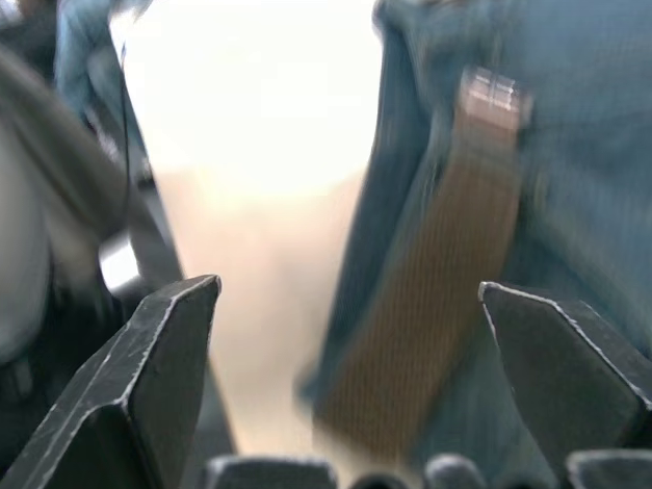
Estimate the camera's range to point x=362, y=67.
Close to 329 mm.
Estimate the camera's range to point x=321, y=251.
Close to 214 mm.
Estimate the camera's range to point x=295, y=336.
Close to 181 mm.
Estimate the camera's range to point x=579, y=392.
Close to 68 mm.
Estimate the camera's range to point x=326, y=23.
Close to 413 mm.
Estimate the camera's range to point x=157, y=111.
Close to 396 mm.
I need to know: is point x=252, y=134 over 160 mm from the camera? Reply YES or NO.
YES
